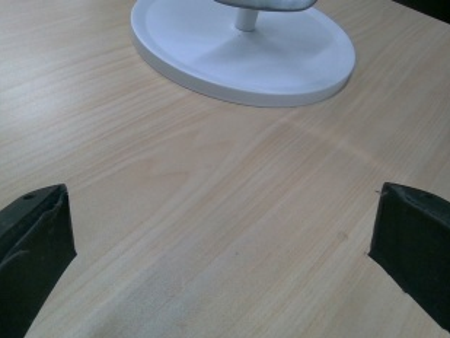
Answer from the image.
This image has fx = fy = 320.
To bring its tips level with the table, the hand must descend 5.2 centimetres.
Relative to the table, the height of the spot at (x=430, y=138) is 0.0 centimetres.
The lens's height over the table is 14.1 centimetres.
